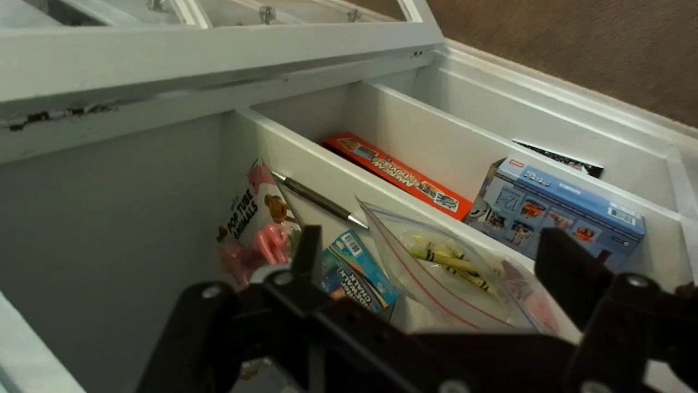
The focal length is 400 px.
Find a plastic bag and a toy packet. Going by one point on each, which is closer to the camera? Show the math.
Plastic bag: at (447, 273), depth ≈ 37.4 cm
Toy packet: at (345, 143), depth ≈ 71.5 cm
Compare the depths: 37.4 < 71.5
Closer to the camera: plastic bag
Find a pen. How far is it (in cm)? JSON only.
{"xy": [294, 186], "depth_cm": 45.8}
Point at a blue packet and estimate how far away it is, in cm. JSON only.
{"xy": [355, 279], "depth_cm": 42.3}
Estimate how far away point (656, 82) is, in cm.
81.6
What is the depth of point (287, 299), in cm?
10.6
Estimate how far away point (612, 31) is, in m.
0.826
